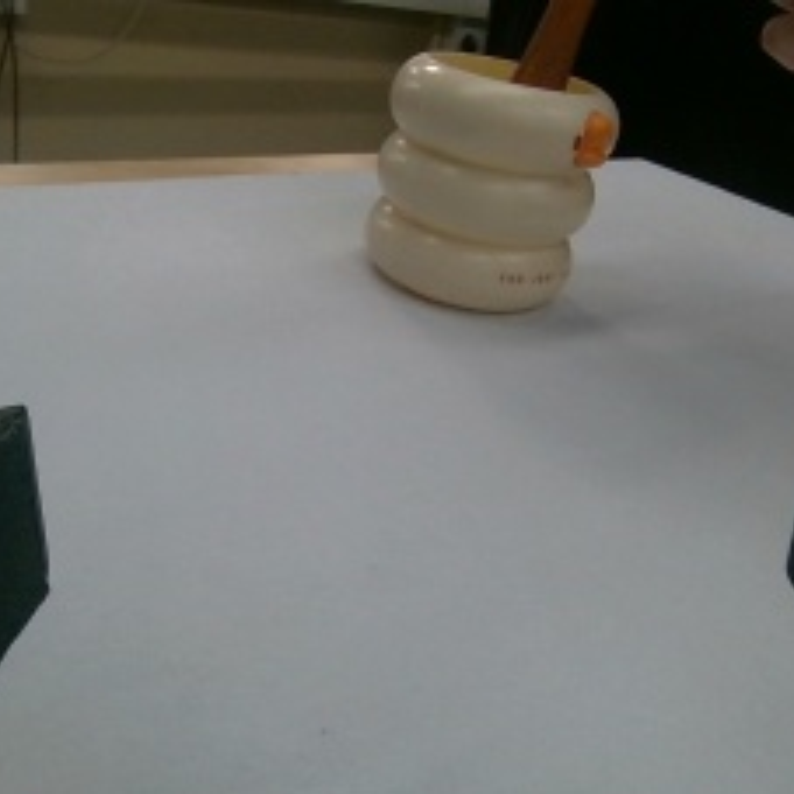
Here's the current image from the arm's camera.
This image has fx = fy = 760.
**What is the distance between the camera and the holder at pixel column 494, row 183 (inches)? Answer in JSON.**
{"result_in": 12.7}

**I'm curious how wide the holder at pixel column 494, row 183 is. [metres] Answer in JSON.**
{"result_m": 0.098}

